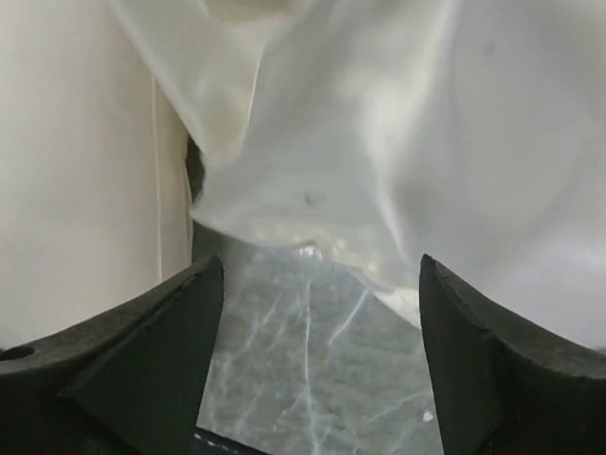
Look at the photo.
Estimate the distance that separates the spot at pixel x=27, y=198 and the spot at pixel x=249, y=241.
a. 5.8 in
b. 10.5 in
a

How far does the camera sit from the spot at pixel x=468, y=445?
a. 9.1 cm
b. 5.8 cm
a

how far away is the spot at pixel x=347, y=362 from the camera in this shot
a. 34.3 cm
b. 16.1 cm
a

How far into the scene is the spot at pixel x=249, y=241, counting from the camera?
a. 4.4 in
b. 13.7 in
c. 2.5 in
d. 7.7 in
b

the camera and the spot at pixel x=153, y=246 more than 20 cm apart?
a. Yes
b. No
a

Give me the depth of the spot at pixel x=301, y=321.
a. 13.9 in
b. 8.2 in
a

